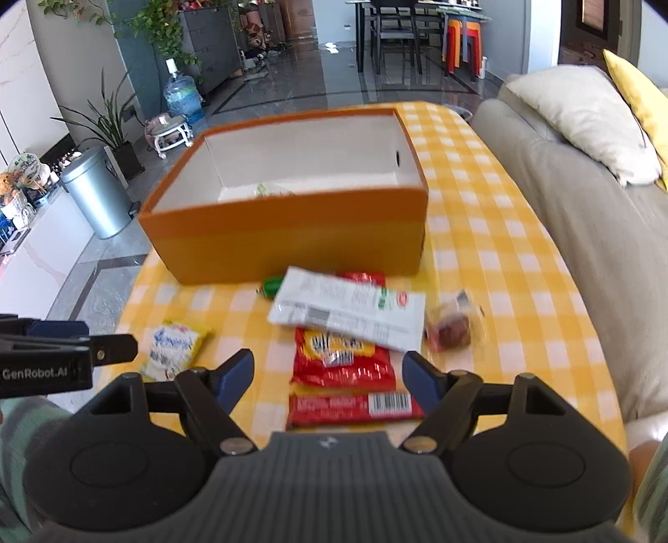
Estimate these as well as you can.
The depth of point 547,77 is 503 millimetres.
The photo places the red wrapper at 342,364 at a depth of 257 millimetres.
A string stretched from the overlapping white pouch at 350,313 to point 73,351 would measure 213 millimetres.
The overlapping white pouch at 350,313 sits 268 millimetres from the camera.
Of point 418,108 and point 269,245, the one with the larger depth is point 418,108.
The distance from the camera to point 324,379 is 254 millimetres.
